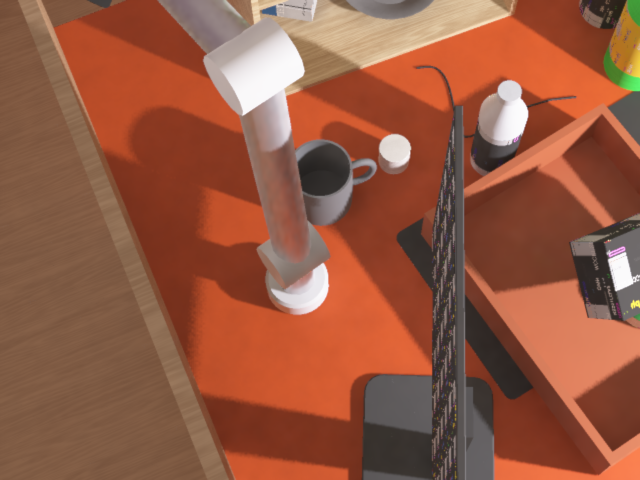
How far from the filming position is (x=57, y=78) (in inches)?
53.14

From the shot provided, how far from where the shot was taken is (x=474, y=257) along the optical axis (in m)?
1.597

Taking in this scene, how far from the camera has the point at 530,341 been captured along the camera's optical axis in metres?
1.552

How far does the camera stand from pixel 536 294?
1576 millimetres

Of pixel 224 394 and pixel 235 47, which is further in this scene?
pixel 224 394

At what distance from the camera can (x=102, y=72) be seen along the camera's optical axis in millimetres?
1721

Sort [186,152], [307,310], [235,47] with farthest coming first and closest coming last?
[186,152], [307,310], [235,47]

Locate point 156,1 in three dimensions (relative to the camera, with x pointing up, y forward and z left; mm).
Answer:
(363, 1764, 249)

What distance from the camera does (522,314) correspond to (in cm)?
156.6

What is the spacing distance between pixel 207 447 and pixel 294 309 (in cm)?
39.2

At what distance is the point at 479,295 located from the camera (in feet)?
5.001

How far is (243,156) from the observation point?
1666mm

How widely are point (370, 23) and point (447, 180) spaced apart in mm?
568

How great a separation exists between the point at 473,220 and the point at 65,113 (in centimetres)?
59.3

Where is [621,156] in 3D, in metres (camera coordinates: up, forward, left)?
(0.116, 1.611, -0.419)

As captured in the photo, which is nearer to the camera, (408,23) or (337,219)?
(337,219)

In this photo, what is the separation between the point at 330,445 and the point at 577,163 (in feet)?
1.748
